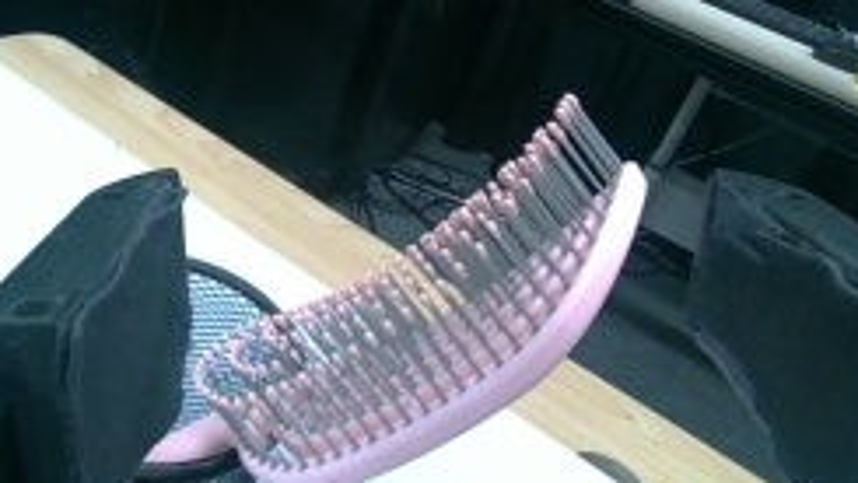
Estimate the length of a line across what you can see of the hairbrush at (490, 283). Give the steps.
Physical span ~ 11.2 cm
Endpoints: (242, 458), (639, 178)
Apparent span = sqrt((639 - 242)**2 + (458 - 178)**2) = 486 px
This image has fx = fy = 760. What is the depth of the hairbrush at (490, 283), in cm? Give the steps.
Distance from the camera = focal length * physical span / apparent span = 760 * 11.2 / 486 = 17.5 cm
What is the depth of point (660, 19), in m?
0.978
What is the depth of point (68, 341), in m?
0.066
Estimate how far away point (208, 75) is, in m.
1.457
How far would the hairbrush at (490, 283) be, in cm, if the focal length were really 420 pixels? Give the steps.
Distance from the camera = focal length * physical span / apparent span = 420 * 11.2 / 486 = 9.7 cm
